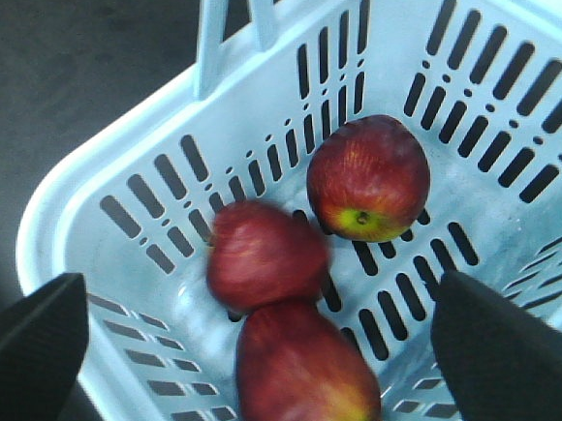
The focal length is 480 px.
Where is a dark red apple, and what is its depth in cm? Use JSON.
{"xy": [304, 381], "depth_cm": 22.8}
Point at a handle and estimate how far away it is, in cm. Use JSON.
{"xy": [209, 15], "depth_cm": 18.0}
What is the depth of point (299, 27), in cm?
24.6
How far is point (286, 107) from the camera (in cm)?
28.0
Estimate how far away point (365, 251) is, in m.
0.34
